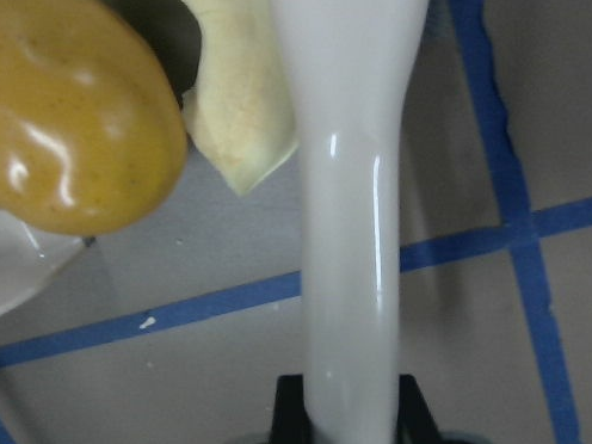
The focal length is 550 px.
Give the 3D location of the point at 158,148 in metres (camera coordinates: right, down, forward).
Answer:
(-0.037, -0.020, 0.148)

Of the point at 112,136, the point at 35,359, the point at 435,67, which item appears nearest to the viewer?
the point at 112,136

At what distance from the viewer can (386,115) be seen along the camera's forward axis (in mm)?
120

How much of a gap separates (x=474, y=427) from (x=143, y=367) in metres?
0.13

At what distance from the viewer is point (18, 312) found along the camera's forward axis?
227 mm

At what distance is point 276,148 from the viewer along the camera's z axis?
0.517ft

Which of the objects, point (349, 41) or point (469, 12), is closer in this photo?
point (349, 41)

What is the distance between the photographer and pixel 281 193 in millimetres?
189

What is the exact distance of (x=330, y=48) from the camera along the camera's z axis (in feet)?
0.38

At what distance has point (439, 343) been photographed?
203 mm

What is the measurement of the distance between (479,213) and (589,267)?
0.04m

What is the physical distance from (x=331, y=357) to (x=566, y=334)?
11.0cm

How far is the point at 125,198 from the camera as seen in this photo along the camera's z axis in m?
0.15

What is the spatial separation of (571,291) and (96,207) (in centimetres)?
15.4

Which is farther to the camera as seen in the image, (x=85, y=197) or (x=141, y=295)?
(x=141, y=295)

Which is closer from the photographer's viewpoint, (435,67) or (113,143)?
(113,143)

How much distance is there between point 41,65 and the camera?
132mm

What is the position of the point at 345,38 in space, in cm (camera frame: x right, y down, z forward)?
(1.0, -3.8, 11.4)

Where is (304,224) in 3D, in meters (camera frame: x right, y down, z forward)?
(0.002, 0.001, 0.128)

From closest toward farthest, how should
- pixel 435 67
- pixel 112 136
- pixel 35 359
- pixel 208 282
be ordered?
pixel 112 136
pixel 435 67
pixel 208 282
pixel 35 359

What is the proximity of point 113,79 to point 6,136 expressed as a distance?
3.0 cm

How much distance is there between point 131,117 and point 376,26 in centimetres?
6.5

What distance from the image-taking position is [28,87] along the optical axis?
0.434ft
